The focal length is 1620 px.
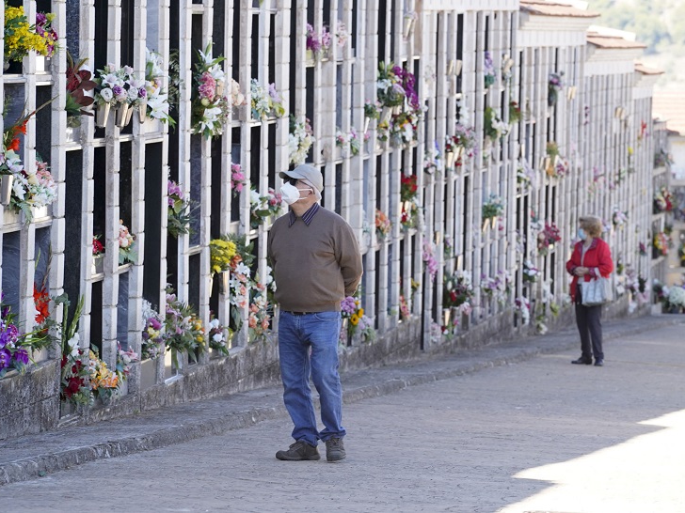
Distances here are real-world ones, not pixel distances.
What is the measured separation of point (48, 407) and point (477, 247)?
34.9 feet

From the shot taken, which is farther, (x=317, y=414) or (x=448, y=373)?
(x=448, y=373)

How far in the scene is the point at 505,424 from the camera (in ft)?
34.8

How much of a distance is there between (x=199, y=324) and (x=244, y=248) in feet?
3.49

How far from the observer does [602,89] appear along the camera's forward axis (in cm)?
2626

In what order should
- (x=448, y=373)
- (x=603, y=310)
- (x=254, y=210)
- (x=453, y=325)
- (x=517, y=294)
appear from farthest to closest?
(x=603, y=310) → (x=517, y=294) → (x=453, y=325) → (x=448, y=373) → (x=254, y=210)

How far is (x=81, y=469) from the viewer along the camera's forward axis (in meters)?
7.90

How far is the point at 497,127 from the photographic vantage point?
18.9 metres

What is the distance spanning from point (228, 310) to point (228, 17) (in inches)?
81.0

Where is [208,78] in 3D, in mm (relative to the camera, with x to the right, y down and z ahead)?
(-873, -1161, 10566)

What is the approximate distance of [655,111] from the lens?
1377 inches

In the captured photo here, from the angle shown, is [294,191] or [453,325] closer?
[294,191]

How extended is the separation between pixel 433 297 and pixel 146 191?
7.80m

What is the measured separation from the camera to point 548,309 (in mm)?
22973

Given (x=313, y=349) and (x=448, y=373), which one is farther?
(x=448, y=373)

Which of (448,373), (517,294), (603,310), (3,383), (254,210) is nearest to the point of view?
(3,383)

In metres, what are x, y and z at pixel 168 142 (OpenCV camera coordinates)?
(-1.12, -0.74, 10.44)

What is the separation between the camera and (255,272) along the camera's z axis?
478 inches

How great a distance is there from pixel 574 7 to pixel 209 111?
1477 centimetres

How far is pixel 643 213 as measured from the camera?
30477 mm

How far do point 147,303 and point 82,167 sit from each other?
1325 mm

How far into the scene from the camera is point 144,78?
968cm

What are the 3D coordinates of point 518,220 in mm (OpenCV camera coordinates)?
(2323, -477, 21350)
